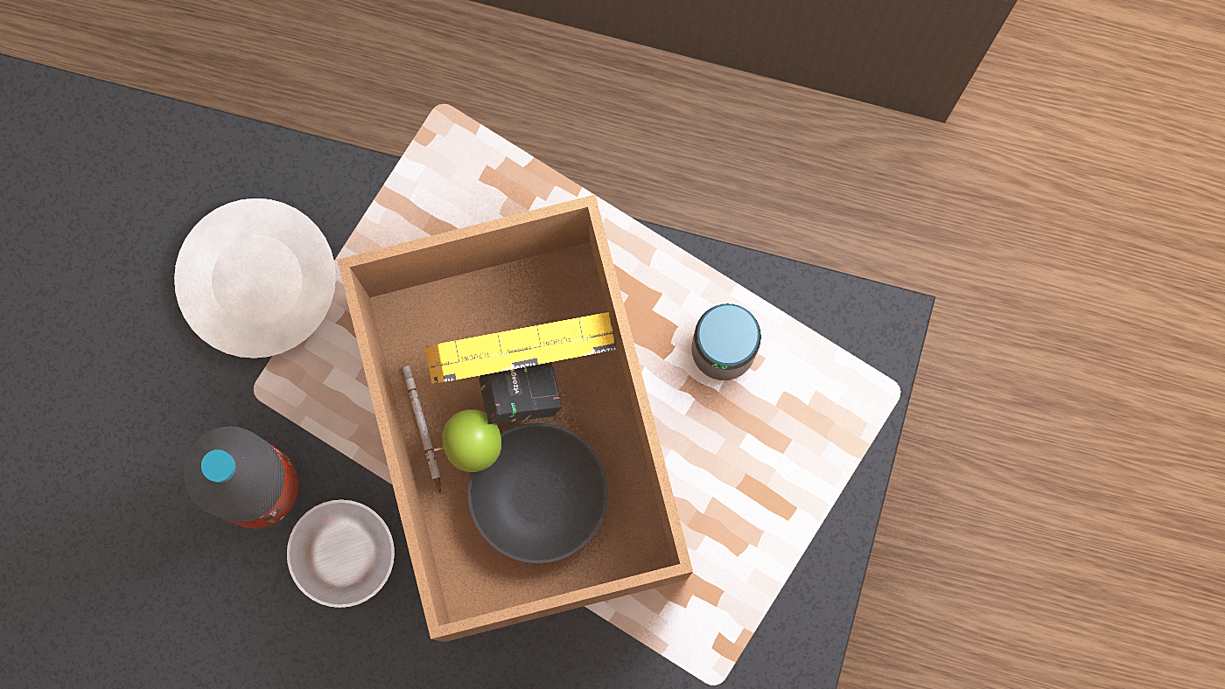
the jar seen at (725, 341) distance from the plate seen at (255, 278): 0.51 metres
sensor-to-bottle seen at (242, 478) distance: 2.59 metres
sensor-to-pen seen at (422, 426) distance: 2.86 metres
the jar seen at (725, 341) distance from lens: 2.75 metres
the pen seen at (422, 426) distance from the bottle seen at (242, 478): 0.31 metres
